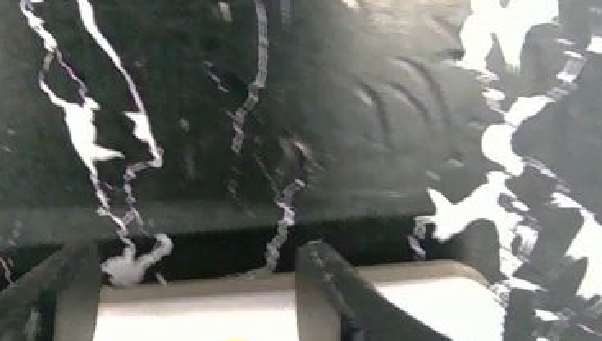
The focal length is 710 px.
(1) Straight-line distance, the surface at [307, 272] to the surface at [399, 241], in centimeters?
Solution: 5.3 centimeters.
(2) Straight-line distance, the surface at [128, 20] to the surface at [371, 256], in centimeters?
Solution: 8.1 centimeters.
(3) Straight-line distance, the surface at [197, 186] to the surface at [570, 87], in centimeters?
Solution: 8.3 centimeters.
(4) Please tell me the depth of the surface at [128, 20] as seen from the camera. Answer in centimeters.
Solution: 13.8 centimeters.
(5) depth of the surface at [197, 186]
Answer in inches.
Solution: 6.3 inches.
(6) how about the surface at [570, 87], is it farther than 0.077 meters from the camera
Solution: Yep.
